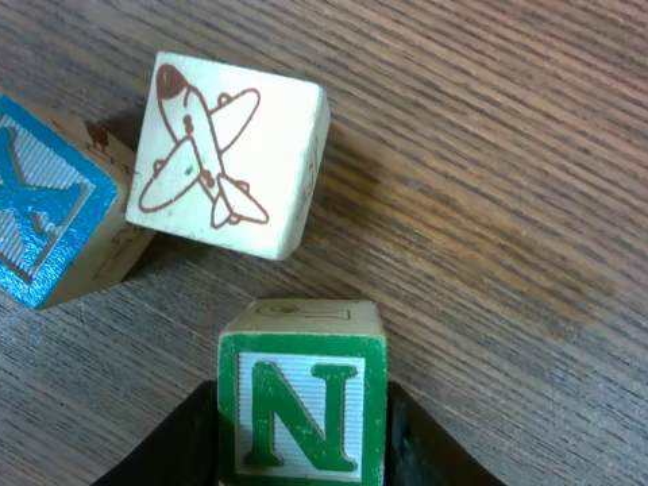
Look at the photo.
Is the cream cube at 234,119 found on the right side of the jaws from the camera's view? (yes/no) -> no
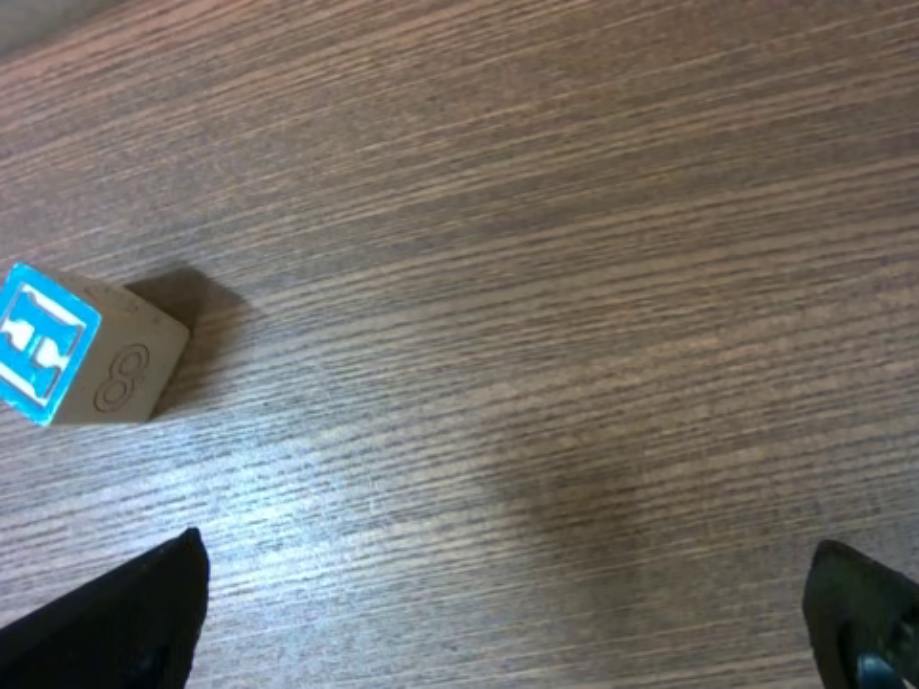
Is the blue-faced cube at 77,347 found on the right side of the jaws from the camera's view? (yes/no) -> no
